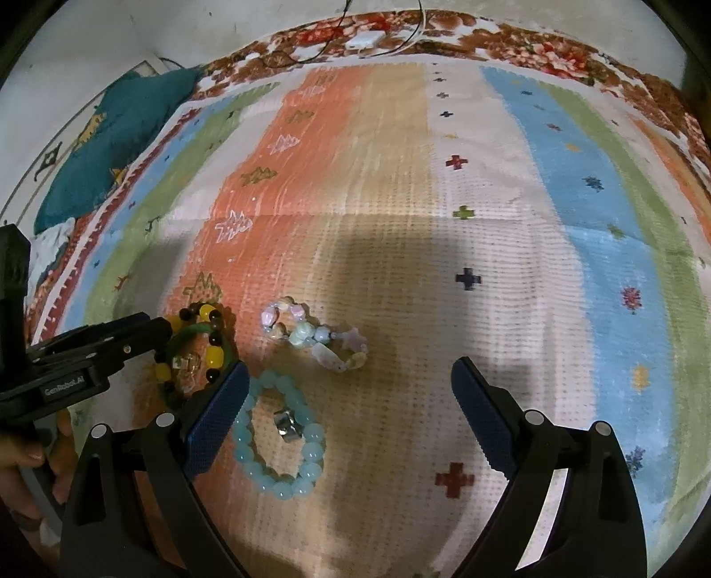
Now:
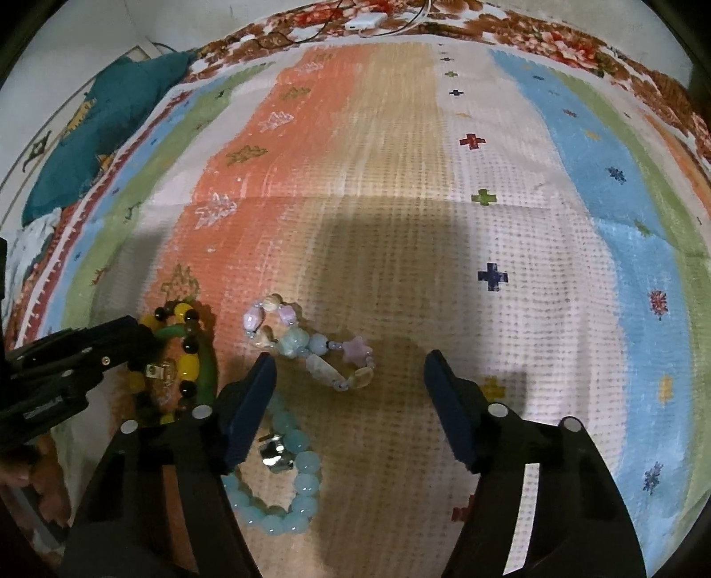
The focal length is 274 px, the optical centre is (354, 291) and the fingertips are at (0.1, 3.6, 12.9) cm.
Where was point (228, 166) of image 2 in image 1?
[242, 187]
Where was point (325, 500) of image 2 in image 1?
[328, 466]
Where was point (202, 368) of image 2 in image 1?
[225, 357]
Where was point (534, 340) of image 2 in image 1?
[504, 331]
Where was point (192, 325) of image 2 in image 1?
[217, 322]
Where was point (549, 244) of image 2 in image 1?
[519, 251]
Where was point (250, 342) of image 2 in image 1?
[266, 335]
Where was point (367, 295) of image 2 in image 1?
[363, 295]
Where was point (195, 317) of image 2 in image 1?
[219, 316]
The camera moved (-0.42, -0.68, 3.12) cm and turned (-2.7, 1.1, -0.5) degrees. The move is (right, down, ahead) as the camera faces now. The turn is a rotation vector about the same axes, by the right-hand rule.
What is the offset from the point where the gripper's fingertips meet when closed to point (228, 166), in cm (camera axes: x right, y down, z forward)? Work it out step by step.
In image 1: (242, 187)
Lens distortion: too large to triangulate
Depth ≈ 21.1 cm
Right of the camera ≈ -11.5 cm
Down from the camera ≈ -11.3 cm
Offset = (right, down, depth) - fingertips = (-11.5, -11.3, 21.1) - (0.1, 3.6, 12.9) = (-11.6, -14.9, 8.2) cm
Between the fingers? no
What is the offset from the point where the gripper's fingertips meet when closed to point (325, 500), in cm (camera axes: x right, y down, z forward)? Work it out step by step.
In image 1: (328, 466)
Lens distortion: too large to triangulate
Depth ≈ 9.5 cm
Right of the camera ≈ -1.3 cm
Down from the camera ≈ 9.3 cm
Offset = (right, down, depth) - fingertips = (-1.3, 9.3, 9.5) - (0.1, 3.6, 12.9) = (-1.4, 5.7, -3.4) cm
Between the fingers? no
